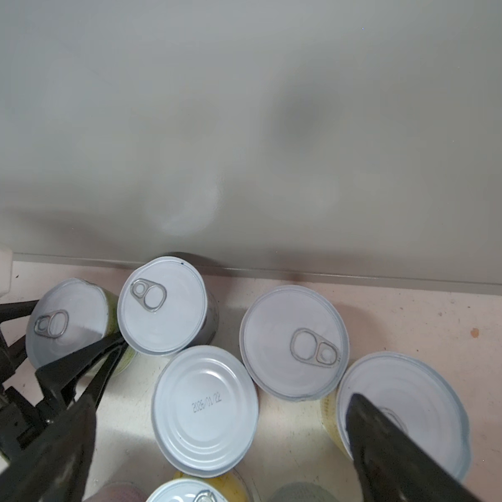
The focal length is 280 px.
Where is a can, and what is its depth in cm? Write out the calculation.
Position in the image: (167, 304)
Endpoints: (118, 320), (209, 292)
Size in pixels = sqrt((209 - 118)^2 + (320 - 292)^2) = 95 px
Actual size: about 7.7 cm
Depth = focal length * actual size / size in pixels = 280 * 7.7 / 95 = 22.7 cm
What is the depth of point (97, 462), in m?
0.25
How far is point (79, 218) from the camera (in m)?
0.22
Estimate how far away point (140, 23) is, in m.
0.09
